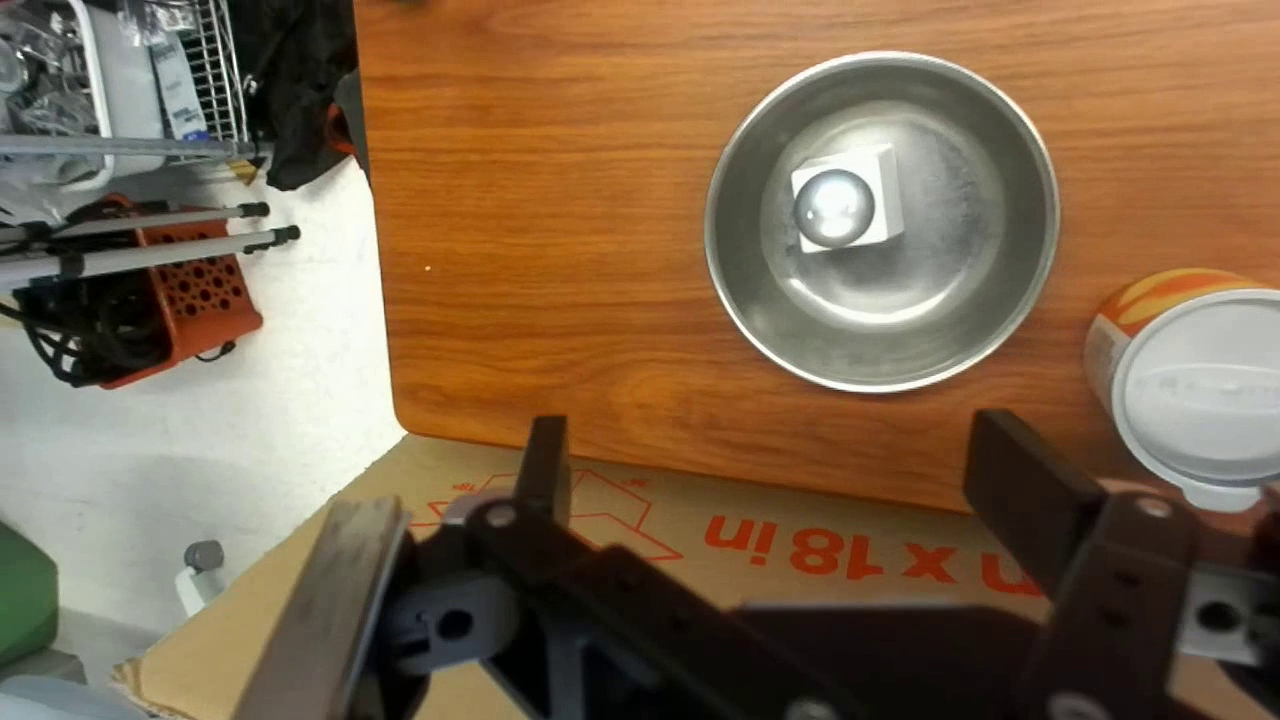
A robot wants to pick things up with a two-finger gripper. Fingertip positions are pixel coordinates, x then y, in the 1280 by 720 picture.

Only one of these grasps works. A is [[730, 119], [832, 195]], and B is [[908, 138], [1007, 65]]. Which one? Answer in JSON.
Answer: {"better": "B", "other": "blocked"}

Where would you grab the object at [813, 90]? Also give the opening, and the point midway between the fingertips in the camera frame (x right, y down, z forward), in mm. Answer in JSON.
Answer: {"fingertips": [[815, 409], [856, 273]], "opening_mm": 61, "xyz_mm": [81, -7, 304]}

